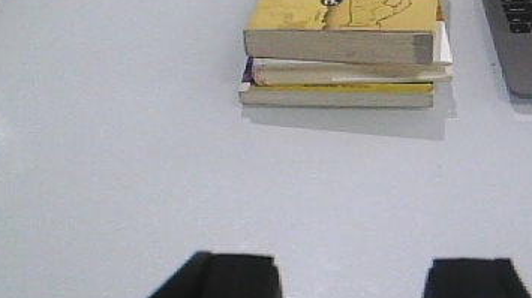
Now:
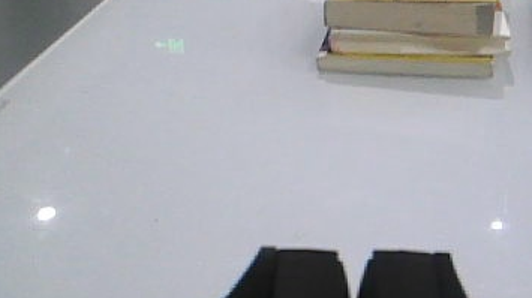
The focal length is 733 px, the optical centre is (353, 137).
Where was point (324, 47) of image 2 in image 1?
[247, 77]
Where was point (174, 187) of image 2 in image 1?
out of view
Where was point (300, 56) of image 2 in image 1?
[221, 81]
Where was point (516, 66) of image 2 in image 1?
[458, 89]
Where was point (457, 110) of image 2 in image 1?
[395, 158]
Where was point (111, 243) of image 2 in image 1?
out of view
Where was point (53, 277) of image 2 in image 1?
out of view
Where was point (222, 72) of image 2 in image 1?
[133, 109]
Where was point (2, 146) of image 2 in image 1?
out of view
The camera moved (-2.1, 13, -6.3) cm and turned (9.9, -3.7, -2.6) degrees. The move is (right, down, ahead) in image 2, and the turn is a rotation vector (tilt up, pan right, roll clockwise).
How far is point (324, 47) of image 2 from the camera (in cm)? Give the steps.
In image 1: (247, 77)
Lens distortion: small
With the camera's turn undone = (247, 77) rotated by (-9.9, 3.7, 2.6) degrees = (295, 200)
Parallax in y = 200 − 47 = 153 px
Pixels from centre = 200 − 137 = 63 px
Depth = (focal length × move down − pixels from centre × move ahead) ÷ parallax = (733 × 13 − 63 × (-6.3)) ÷ 153 = (9529 − (-396.9)) ÷ 153 = 9925.9 ÷ 153 = 64.9 cm
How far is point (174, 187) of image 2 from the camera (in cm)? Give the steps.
In image 1: out of view, so can't triangulate
Depth by eye ≈ 48.4 cm
